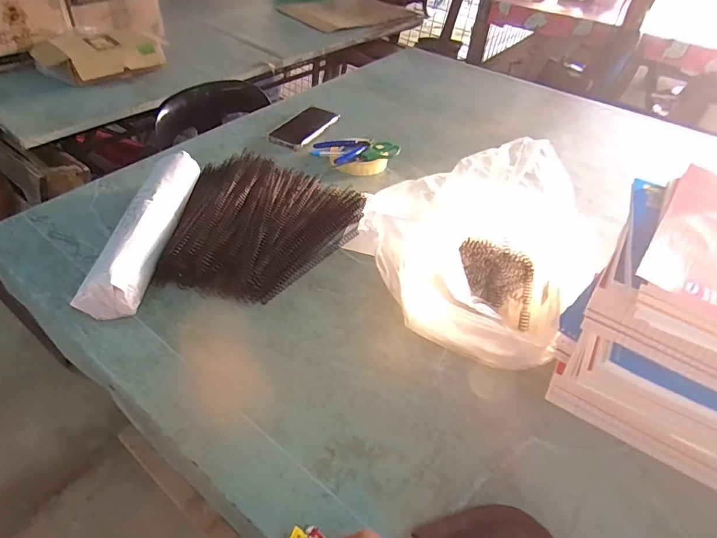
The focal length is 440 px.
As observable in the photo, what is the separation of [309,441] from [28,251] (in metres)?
0.485

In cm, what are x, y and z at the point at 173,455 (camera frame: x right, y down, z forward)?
(-17.8, 18.0, 40.5)

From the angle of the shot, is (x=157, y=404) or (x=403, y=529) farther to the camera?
(x=157, y=404)

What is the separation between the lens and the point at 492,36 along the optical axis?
2.481 m

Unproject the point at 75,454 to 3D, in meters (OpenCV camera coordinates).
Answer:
(-0.781, 0.512, 1.131)

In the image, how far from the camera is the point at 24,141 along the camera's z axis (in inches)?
40.30

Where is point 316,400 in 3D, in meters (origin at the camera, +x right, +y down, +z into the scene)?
(-0.047, 0.142, 0.469)

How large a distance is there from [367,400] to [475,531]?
6.08 inches

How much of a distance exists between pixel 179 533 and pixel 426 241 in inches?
43.49

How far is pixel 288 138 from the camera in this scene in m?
0.886

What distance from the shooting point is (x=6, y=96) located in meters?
1.185

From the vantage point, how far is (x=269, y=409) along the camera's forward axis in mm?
454

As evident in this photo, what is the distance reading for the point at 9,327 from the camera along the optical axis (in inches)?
55.30

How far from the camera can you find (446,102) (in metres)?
1.122

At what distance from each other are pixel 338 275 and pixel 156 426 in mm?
301

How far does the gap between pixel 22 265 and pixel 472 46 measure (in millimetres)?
2365

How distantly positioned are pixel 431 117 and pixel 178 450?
0.901m

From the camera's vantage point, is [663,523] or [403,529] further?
[663,523]

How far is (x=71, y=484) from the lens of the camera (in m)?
1.098

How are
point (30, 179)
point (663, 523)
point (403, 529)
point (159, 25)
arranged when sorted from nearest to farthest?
1. point (403, 529)
2. point (663, 523)
3. point (30, 179)
4. point (159, 25)

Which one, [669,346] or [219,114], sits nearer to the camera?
[669,346]

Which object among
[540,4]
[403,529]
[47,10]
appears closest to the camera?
[403,529]

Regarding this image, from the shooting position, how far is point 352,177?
802 mm
